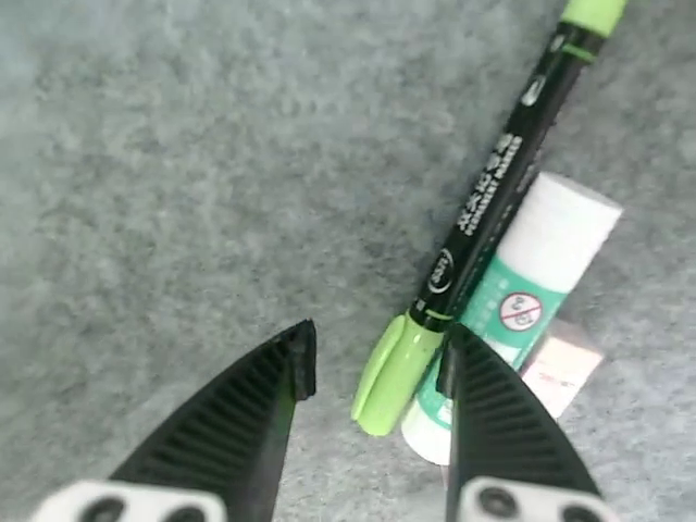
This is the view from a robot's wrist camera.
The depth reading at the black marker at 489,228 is 11.9 centimetres.
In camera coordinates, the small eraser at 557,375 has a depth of 13.0 centimetres.
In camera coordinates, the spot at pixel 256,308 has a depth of 13.9 centimetres.
